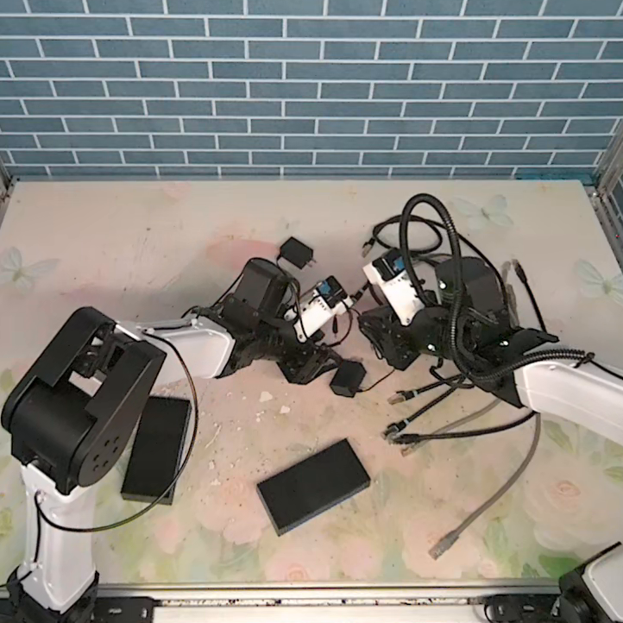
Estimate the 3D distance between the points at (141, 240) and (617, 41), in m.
0.880
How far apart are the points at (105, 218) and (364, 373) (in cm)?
56.3
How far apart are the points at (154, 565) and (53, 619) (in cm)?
19.5
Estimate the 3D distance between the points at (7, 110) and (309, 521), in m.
0.866
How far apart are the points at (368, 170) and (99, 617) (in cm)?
87.2
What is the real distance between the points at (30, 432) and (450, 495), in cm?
58.4
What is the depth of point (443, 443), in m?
0.907
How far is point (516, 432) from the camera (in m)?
0.910
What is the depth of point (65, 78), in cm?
110.1
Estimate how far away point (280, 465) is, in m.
0.881
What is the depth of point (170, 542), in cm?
82.2
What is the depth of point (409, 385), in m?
0.964
